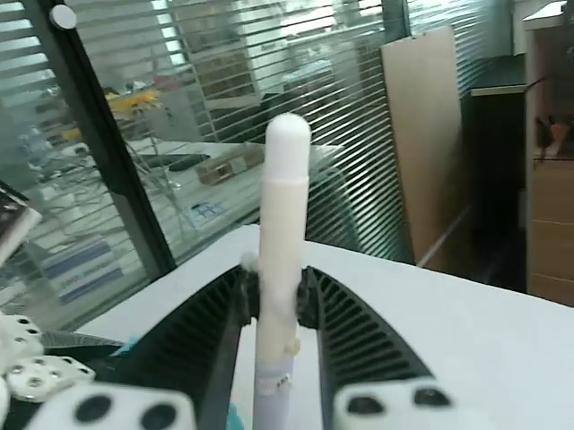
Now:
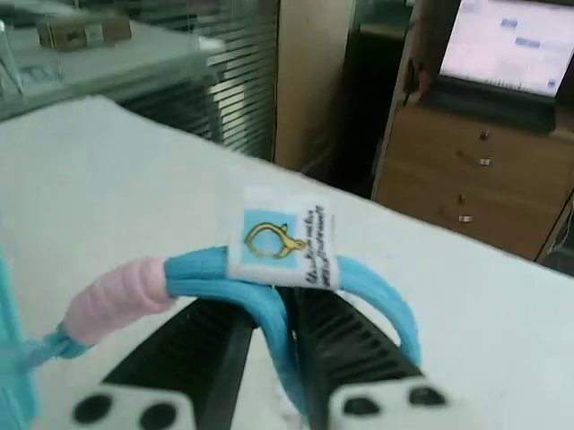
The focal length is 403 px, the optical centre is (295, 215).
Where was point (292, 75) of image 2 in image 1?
[412, 155]
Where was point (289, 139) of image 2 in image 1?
[419, 214]
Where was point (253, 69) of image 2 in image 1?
[374, 160]
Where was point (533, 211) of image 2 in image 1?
out of view
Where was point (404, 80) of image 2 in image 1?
[536, 136]
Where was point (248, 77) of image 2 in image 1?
[371, 168]
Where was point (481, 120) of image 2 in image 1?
out of view
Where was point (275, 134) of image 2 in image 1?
[405, 213]
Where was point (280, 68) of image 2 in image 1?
[399, 152]
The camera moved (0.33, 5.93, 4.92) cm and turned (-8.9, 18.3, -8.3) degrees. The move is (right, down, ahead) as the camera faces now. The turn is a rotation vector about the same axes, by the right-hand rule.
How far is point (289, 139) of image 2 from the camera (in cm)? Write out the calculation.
Same point in image 1: (419, 214)
Lens distortion: small
With the camera's turn undone = (419, 214) rotated by (8.9, -18.3, 8.3) degrees = (291, 160)
Shift in y = 160 − 139 = 21 px
Pixels from centre = 160 − 215 = -55 px
Depth = (focal length × move down − pixels from centre × move ahead) / shift = (403 × 5.93 − (-55) × 4.92) / 21 = (2389.79 − (-270.6)) / 21 = 2660.39 / 21 = 126.7 cm
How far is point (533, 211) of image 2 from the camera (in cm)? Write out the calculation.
Same point in image 1: out of view, so can't triangulate
Depth ≈ 111.8 cm
